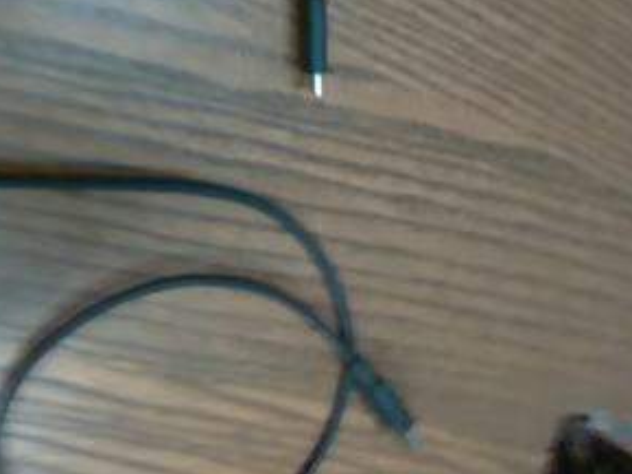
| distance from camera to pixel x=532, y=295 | 302 mm |
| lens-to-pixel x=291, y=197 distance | 236 mm |
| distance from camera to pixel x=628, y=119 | 289 mm |
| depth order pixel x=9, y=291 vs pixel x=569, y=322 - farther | pixel x=569, y=322 |
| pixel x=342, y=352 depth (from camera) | 269 mm |
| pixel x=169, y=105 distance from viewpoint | 206 mm |
